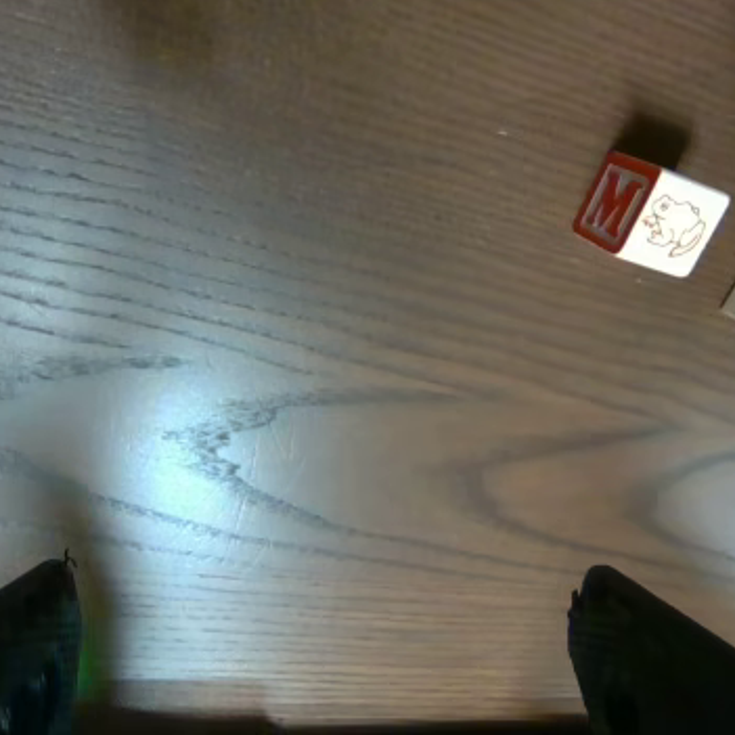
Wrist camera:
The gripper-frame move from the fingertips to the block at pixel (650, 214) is 4.0 inches right, 0.8 inches up and 5.5 inches forward.
